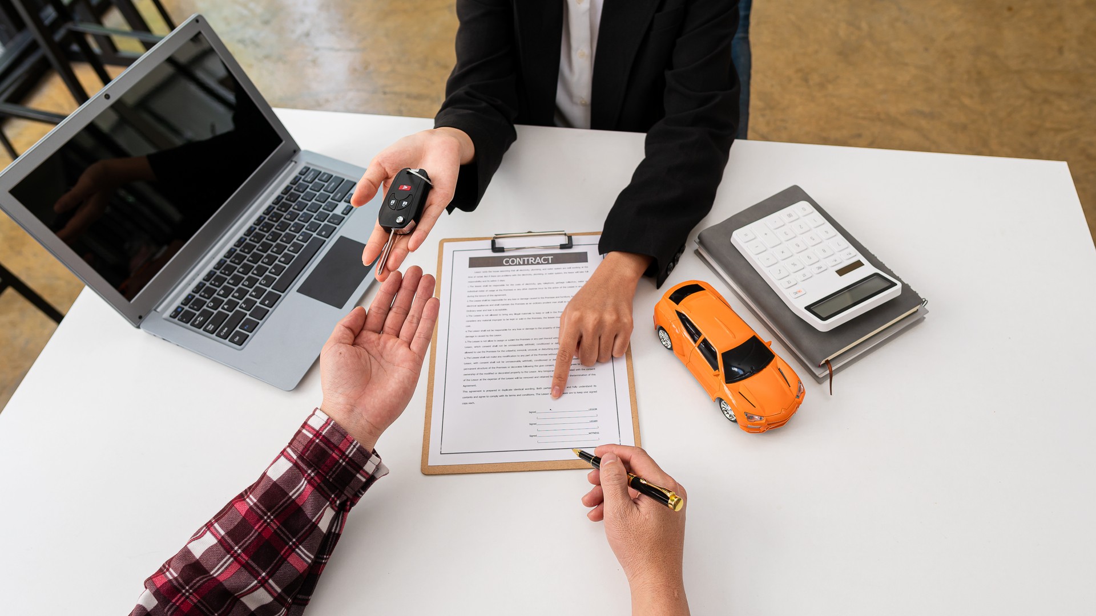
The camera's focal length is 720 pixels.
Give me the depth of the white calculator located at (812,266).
Approximately 34 inches.
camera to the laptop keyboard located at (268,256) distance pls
37 inches or so.
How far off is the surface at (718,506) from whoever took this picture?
29 inches or so.
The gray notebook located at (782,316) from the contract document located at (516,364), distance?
Estimated: 12 inches.
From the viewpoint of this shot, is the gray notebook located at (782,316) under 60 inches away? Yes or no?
yes
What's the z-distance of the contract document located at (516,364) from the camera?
Around 33 inches.
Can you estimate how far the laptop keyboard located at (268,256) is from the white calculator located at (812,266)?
approx 27 inches
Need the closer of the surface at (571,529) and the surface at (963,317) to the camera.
The surface at (571,529) sits closer.
